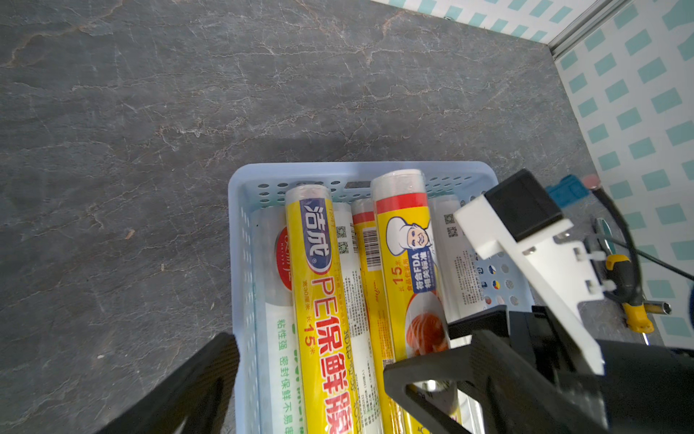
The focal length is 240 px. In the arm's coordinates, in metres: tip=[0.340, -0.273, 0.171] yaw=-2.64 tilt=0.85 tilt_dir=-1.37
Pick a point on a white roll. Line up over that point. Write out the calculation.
White roll: at (362, 353)
Spot straight below the gripper: (313, 328)
Error right in the image: about 0.049 m
Error up in the image: about -0.022 m
Image right, in the arm's axes = (cos(yaw), sin(yaw)) = (cos(-2.64), sin(-2.64)) = (-0.877, -0.481)
Image up, in the arm's axes = (-sin(yaw), cos(yaw)) = (0.481, -0.877)
Move = error right * image right + error up * image up = 0.049 * (-0.877, -0.481) + (-0.022) * (0.481, -0.877) = (-0.054, -0.004) m
Target = tip + move = (0.340, -0.273) + (-0.054, -0.004) = (0.286, -0.277) m
Distance to move = sqrt((-0.054)^2 + (-0.004)^2) = 0.054 m
Already lined up (within 0.02 m)? 0.054 >= 0.02, so no
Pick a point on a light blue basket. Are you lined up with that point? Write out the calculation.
Light blue basket: at (261, 183)
Spot straight below the gripper: (313, 328)
Error right in the image: about -0.043 m
Error up in the image: about 0.097 m
Image right, in the arm's axes = (cos(yaw), sin(yaw)) = (cos(-2.64), sin(-2.64)) = (-0.877, -0.481)
Image up, in the arm's axes = (-sin(yaw), cos(yaw)) = (0.481, -0.877)
Move = error right * image right + error up * image up = -0.043 * (-0.877, -0.481) + 0.097 * (0.481, -0.877) = (0.084, -0.064) m
Target = tip + move = (0.340, -0.273) + (0.084, -0.064) = (0.424, -0.337) m
Distance to move = sqrt(0.084^2 + (-0.064)^2) = 0.106 m
Lined up (within 0.02 m)? 0.106 >= 0.02, so no
